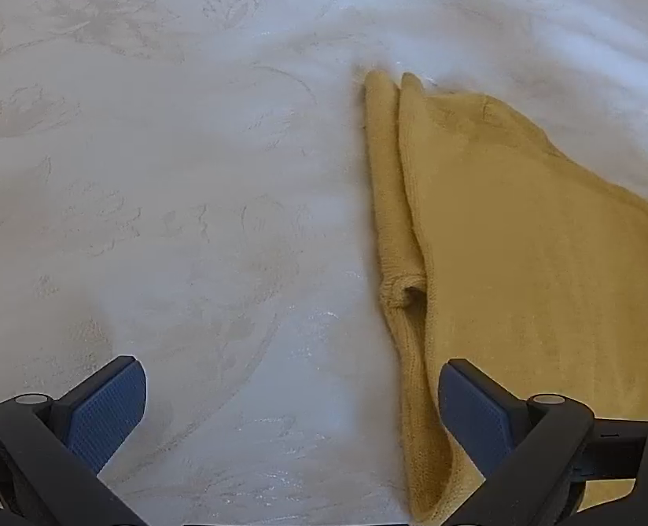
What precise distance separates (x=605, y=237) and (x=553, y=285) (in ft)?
0.25

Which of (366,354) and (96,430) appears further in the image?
(366,354)

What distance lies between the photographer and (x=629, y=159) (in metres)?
0.38

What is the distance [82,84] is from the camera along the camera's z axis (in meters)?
0.22

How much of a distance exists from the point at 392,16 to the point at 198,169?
21.1 cm

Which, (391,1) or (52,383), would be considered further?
(391,1)

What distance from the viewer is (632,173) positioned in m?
0.37

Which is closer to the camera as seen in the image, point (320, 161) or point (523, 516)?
point (523, 516)

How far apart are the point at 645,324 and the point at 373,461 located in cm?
17.9

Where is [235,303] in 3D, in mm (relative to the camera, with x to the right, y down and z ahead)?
(-28, 13, 186)

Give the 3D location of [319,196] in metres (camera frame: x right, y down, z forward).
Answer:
(-0.002, -0.027, 0.234)

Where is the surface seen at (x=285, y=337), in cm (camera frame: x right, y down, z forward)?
(-1.2, 2.4, 18.6)

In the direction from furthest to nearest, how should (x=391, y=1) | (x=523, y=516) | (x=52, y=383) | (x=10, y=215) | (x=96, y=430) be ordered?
(x=391, y=1) → (x=10, y=215) → (x=52, y=383) → (x=96, y=430) → (x=523, y=516)

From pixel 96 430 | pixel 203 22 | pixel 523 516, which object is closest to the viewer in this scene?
pixel 523 516

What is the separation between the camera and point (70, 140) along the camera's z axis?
0.662ft

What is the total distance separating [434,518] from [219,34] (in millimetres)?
241

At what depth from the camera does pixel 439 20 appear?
38.3 cm

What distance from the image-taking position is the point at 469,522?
0.07 metres

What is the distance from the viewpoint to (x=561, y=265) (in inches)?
10.33

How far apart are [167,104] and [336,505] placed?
0.561ft

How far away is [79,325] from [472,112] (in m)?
0.25

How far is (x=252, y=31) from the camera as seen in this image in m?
0.29

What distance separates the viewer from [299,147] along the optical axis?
0.25 metres
